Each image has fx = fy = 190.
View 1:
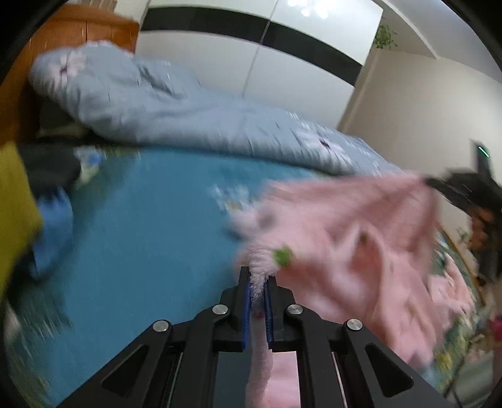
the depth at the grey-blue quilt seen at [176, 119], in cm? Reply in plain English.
Estimated at 45cm.
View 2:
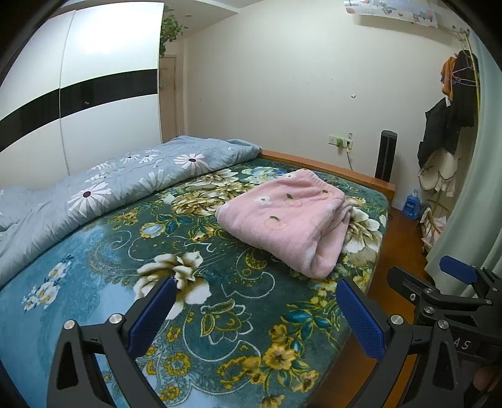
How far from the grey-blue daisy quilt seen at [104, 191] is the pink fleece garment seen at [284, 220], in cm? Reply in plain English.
Around 61cm.
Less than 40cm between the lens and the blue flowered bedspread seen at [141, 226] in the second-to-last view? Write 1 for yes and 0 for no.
1
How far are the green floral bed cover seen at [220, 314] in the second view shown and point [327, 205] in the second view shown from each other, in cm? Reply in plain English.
approx 29cm
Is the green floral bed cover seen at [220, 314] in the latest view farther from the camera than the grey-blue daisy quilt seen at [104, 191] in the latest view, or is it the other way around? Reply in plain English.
I'd go with the grey-blue daisy quilt.
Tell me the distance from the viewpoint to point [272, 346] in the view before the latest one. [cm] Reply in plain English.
Estimated at 6cm.
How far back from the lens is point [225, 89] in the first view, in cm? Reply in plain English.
That's 134cm.
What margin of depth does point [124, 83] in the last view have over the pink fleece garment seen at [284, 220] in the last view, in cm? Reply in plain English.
78cm more distance.
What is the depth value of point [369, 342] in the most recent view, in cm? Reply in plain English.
Its depth is about 7cm.
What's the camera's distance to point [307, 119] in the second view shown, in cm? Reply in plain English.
Roughly 181cm.
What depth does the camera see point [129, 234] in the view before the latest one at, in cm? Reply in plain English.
About 23cm.
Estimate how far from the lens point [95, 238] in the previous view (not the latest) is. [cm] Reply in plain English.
It's 20cm away.
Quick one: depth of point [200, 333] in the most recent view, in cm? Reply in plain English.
Around 24cm.
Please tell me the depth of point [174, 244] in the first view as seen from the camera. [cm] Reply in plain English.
Its depth is about 25cm.
